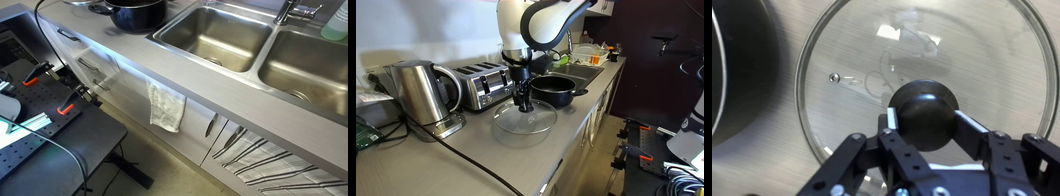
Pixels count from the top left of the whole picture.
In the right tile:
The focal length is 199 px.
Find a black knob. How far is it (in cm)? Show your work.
Pixel: (927, 122)
Endpoints: (913, 81), (940, 148)
Apparent size = √((940 - 913)² + (148 - 81)²) = 72 px
Actual size ≈ 5.7 cm
Distance = focal length · actual size / apparent size = 199 · 5.7 / 72 = 15.8 cm
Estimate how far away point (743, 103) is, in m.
0.198
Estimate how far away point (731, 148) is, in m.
0.303
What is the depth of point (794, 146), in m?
0.295
